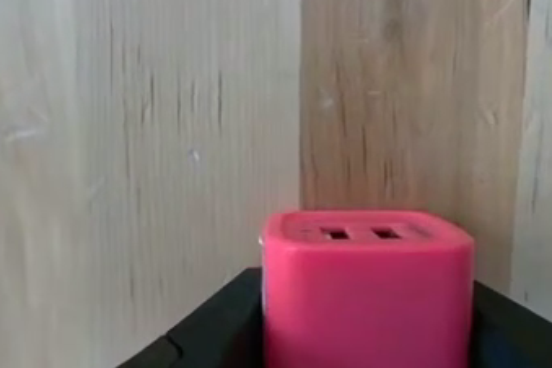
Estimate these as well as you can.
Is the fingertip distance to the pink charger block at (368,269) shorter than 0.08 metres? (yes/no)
Yes
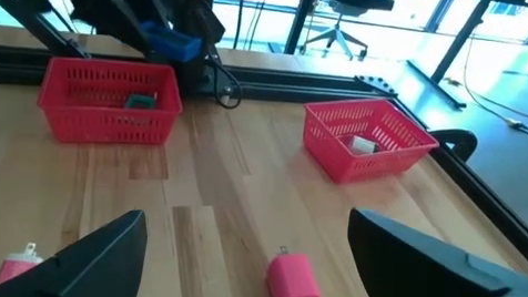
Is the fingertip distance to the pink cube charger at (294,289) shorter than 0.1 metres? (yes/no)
No
